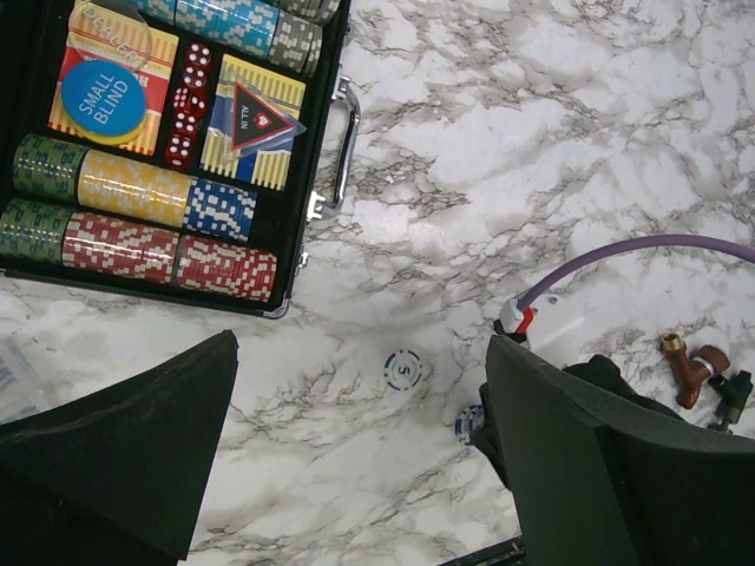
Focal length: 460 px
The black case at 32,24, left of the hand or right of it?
left
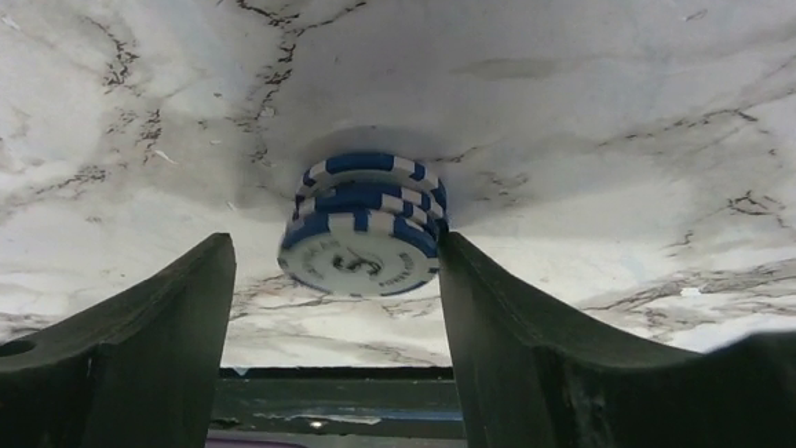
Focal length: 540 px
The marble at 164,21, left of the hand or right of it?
left
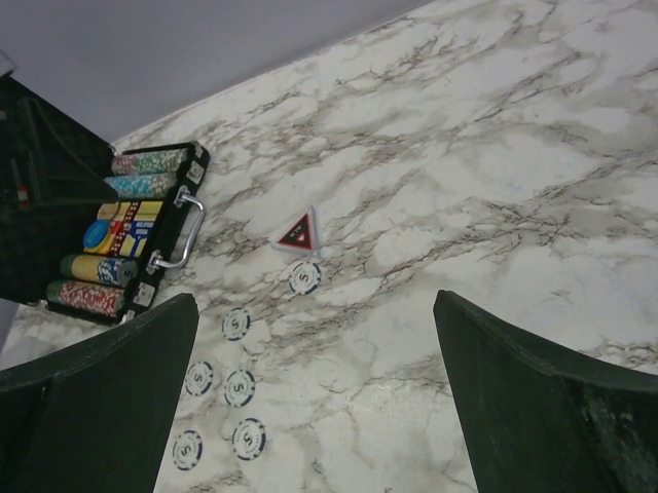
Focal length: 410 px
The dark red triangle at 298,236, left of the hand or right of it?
left
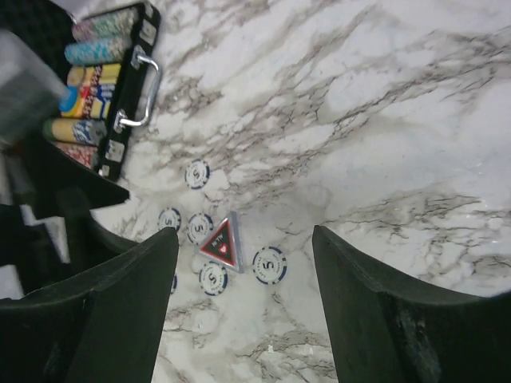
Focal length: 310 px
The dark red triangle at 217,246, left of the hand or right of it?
left
